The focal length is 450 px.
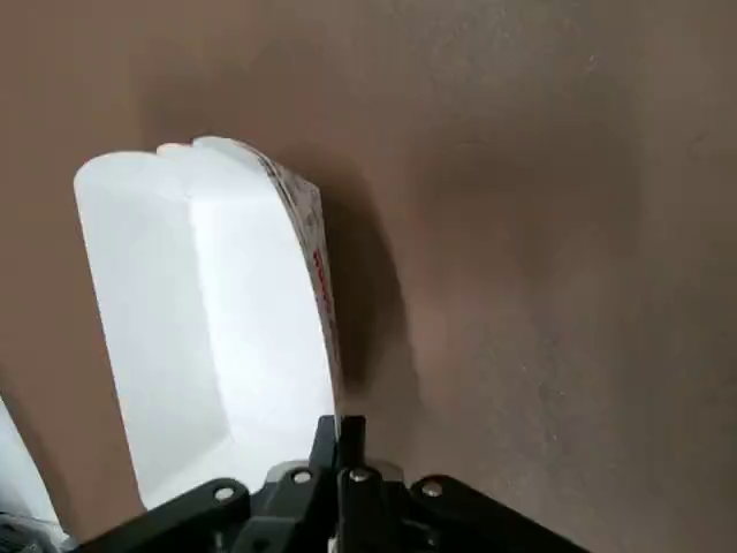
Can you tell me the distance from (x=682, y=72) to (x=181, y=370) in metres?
0.211

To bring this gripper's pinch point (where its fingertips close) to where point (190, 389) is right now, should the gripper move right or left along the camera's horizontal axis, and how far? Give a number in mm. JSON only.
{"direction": "left", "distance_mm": 72}

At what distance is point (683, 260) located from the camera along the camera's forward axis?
142 millimetres

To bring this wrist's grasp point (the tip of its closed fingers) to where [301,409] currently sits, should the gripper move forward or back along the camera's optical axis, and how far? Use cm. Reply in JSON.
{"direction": "forward", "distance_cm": 4.3}

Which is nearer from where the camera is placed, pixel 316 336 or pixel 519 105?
pixel 519 105

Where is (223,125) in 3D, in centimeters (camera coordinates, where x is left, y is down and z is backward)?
(6.1, -6.4, -18.5)

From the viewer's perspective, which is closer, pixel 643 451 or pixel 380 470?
pixel 380 470

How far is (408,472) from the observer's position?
0.212 metres

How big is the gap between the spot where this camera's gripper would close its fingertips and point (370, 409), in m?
0.052

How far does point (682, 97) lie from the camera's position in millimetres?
128

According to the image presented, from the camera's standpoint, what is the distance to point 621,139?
137mm

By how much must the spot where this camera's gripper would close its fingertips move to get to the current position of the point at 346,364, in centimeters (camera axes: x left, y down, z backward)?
(0.2, -1.6, -4.7)

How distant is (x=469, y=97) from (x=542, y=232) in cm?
5.2

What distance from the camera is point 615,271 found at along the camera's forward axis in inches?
5.91

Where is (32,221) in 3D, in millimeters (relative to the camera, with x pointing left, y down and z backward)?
(190, -32, -249)

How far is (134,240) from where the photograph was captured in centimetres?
17.6

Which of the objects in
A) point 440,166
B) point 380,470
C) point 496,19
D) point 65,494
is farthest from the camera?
point 65,494

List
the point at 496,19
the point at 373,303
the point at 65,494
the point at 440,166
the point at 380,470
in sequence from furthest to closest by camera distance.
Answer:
the point at 65,494
the point at 373,303
the point at 440,166
the point at 496,19
the point at 380,470

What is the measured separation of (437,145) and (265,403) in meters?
0.135

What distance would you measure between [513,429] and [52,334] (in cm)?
27.6

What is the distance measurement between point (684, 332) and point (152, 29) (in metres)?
0.232

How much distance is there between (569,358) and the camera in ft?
0.543

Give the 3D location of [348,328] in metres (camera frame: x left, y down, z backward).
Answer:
(0.009, 0.022, -0.196)

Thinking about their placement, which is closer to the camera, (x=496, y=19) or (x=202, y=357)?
(x=496, y=19)

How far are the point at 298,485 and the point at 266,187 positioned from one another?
112mm

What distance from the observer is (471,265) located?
16.7cm

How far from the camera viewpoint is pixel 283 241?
0.597ft
